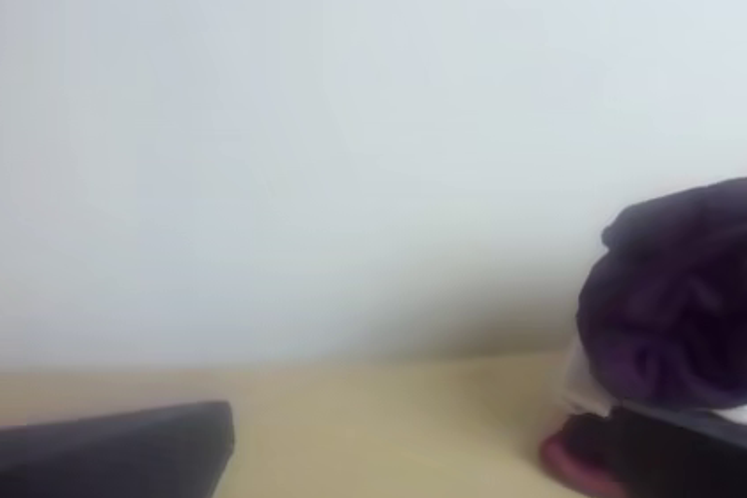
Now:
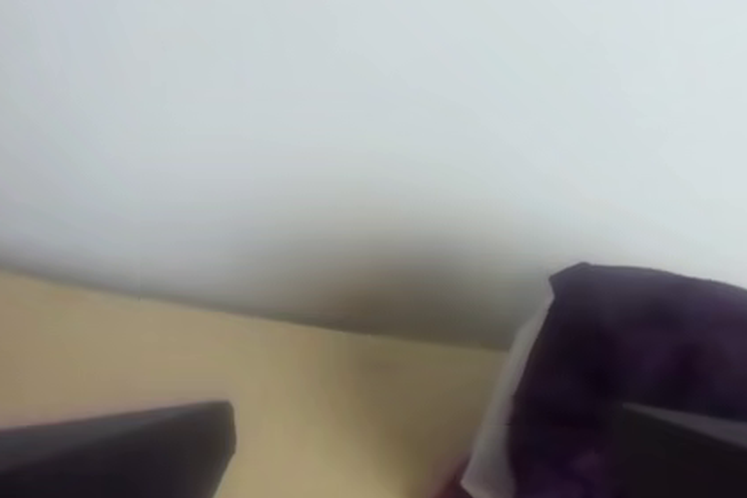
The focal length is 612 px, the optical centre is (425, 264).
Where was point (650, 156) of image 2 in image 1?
[683, 154]
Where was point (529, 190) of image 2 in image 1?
[590, 213]
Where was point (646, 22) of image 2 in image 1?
[639, 39]
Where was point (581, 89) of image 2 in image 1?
[605, 112]
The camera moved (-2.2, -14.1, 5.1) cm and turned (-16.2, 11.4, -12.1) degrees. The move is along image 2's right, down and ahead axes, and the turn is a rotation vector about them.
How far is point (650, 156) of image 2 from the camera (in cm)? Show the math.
In image 1: (683, 154)
Lens distortion: too large to triangulate
Depth by eye ≈ 56.4 cm
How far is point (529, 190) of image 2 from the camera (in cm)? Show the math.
In image 1: (590, 213)
Lens distortion: small
With the camera's turn undone = (590, 213) rotated by (16.2, -11.4, 12.1) degrees = (496, 60)
Shift in y = 60 - 190 = -130 px
Pixels from centre = 60 - 264 = -204 px
Depth = (focal length * move down - pixels from centre * move ahead) / shift = (612 * (-14.1) - (-204) * 5.1) / (-130) = (-8629.2 - (-1040.4)) / (-130) = -7588.8 / (-130) = 58.4 cm
